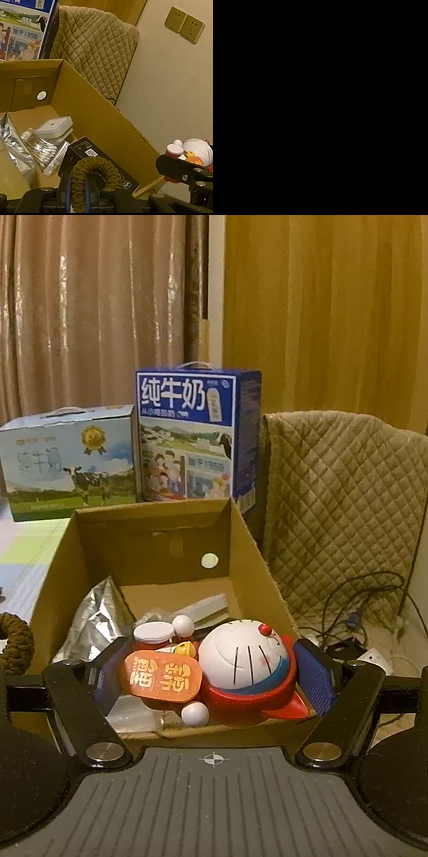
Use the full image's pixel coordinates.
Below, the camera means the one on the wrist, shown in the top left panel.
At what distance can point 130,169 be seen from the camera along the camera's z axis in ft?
1.274

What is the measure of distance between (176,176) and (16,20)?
573mm

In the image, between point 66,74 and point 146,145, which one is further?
point 66,74

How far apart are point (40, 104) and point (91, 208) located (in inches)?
18.32

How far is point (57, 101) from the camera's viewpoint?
1.740 feet

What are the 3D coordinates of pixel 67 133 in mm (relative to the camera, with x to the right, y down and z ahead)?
(-76, 51, 435)

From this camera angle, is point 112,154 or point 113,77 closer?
point 112,154

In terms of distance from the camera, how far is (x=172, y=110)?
871 millimetres

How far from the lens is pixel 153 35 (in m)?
0.913

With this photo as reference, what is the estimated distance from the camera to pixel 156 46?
909mm

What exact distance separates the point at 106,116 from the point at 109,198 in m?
0.319

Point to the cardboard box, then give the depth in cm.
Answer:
[100,110], 42.7 cm

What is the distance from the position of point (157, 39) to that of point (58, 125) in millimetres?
644

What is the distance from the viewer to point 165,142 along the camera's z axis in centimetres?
90.0

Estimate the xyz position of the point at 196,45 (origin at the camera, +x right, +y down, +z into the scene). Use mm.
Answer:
(329, -223, 771)

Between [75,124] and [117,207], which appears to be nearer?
[117,207]

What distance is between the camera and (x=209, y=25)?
0.720 m

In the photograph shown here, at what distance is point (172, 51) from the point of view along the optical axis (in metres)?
0.854
